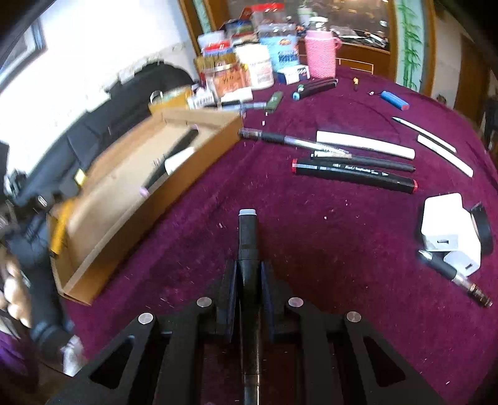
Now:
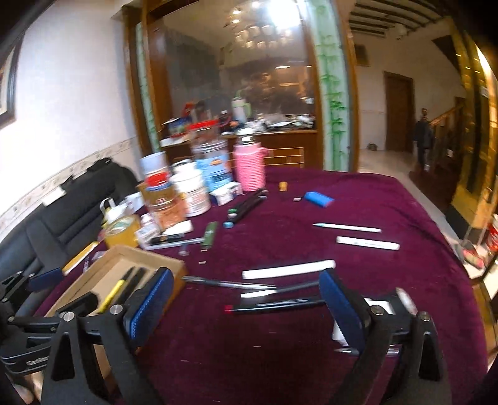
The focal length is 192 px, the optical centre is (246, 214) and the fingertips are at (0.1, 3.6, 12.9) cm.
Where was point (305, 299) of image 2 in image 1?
[385, 174]
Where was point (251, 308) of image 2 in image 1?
[317, 167]
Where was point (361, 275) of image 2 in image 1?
[442, 181]
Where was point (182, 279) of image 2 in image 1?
[238, 133]
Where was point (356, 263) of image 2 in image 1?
[435, 168]
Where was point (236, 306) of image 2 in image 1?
[299, 161]
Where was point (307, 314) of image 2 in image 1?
[385, 196]
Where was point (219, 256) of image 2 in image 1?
[283, 118]
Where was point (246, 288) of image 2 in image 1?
[313, 148]
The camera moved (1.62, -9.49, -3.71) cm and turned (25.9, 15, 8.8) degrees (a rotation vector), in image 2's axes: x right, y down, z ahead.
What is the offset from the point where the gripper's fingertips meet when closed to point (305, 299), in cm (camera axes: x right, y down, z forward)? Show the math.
Same point in image 1: (385, 174)
Lens distortion: too large to triangulate
Estimated depth: about 23.8 cm
Right of the camera: about 8.3 cm
Down from the camera: about 11.7 cm
From the fingertips = (right, down, depth) - fingertips = (8.3, 11.7, 23.8) - (0.1, 3.6, 12.9) = (8.2, 8.1, 10.9) cm
If I closed now, would that point be between the fingertips? no
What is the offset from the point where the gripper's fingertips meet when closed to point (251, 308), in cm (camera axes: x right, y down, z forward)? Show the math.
Same point in image 1: (317, 167)
Lens distortion: too large to triangulate
Estimated depth: about 23.8 cm
Right of the camera: about 0.7 cm
Down from the camera: about 12.7 cm
From the fingertips = (right, down, depth) - fingertips = (0.7, 12.7, 23.8) - (0.1, 3.6, 12.9) = (0.6, 9.1, 10.9) cm
If I closed now, would that point be between the fingertips? no
